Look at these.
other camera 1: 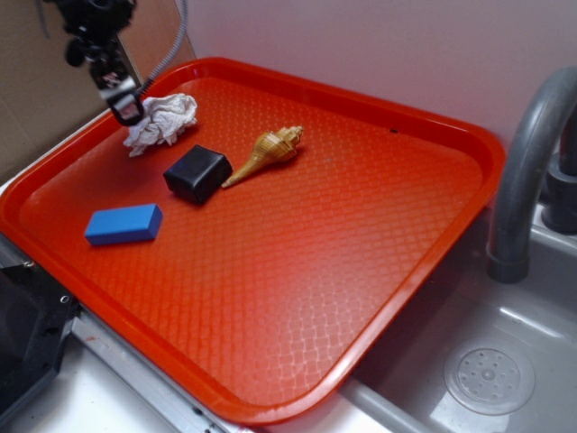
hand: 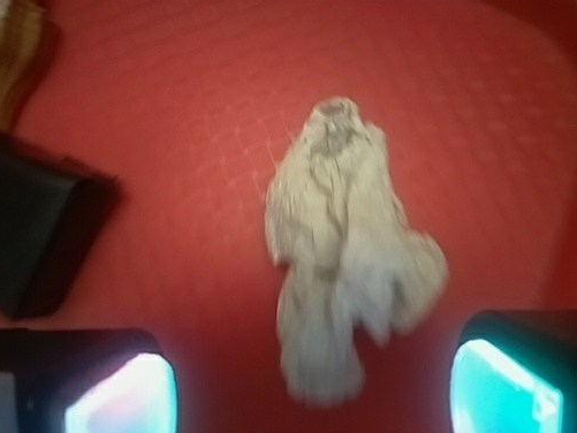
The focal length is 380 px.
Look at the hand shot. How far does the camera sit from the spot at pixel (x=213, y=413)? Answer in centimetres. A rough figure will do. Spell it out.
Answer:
Twelve centimetres.
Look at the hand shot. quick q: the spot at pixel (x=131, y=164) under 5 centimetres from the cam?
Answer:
No.
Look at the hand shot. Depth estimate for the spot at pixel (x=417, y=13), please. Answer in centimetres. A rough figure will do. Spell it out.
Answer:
Thirteen centimetres.
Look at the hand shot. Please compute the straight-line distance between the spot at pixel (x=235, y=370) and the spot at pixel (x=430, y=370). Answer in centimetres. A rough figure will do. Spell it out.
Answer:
Six centimetres.
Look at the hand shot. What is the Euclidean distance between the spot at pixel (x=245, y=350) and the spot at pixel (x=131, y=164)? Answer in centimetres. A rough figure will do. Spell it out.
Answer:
Seven centimetres.
